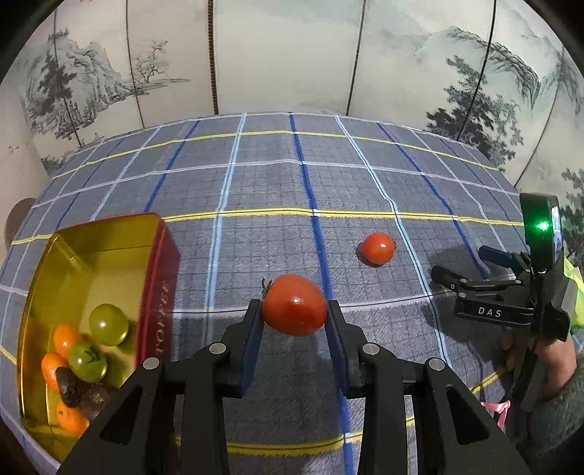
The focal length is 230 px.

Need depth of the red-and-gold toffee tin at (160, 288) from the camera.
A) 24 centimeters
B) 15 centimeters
B
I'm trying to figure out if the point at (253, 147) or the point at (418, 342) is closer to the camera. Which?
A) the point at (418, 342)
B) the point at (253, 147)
A
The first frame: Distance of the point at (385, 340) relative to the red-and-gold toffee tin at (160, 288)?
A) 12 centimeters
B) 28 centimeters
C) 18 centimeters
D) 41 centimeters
C
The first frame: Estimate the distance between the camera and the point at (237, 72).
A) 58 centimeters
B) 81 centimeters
A
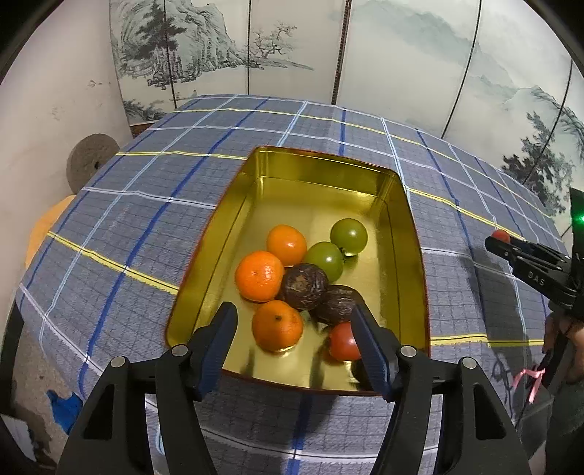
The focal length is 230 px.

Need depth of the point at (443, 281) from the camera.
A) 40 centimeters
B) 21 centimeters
B
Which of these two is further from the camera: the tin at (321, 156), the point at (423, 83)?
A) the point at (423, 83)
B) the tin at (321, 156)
A
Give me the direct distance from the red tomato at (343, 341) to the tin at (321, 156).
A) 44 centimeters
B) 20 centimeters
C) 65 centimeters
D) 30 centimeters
B
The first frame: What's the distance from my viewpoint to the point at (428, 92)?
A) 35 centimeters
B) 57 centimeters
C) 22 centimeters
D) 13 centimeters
B
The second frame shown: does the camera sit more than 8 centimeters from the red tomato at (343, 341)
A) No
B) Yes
B
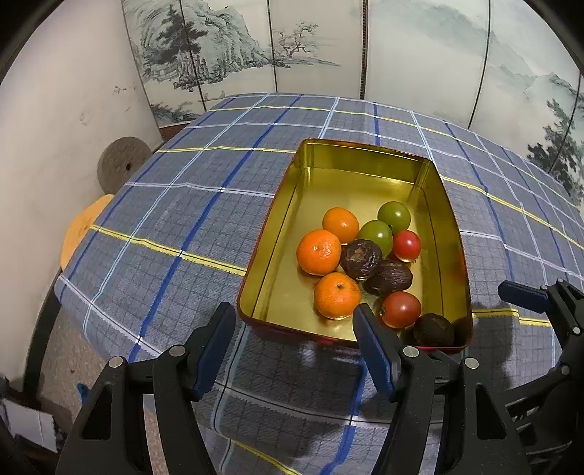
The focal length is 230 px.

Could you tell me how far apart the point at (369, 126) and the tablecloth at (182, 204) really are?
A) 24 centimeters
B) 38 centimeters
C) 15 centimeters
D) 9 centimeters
B
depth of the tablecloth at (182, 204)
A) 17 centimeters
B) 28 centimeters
B
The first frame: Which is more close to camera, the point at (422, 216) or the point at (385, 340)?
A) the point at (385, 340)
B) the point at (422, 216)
A
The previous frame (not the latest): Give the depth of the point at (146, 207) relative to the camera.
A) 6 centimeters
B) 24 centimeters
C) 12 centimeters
B
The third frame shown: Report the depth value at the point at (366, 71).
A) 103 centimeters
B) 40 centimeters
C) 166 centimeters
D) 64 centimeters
D
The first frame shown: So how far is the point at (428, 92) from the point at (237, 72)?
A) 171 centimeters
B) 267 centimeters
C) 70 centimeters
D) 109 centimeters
C
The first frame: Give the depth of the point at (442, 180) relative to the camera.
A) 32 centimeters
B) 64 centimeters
A
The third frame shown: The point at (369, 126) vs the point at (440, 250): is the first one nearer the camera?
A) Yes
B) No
B
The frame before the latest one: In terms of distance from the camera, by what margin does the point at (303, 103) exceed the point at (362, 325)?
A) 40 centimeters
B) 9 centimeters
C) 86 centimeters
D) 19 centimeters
A
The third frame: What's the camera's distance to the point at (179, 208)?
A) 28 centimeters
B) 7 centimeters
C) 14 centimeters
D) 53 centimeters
A
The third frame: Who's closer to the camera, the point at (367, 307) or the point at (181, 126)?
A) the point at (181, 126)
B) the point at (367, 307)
B
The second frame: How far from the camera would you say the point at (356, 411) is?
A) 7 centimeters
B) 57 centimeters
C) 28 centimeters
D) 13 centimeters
D
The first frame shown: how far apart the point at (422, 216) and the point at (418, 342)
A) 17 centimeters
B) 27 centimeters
A
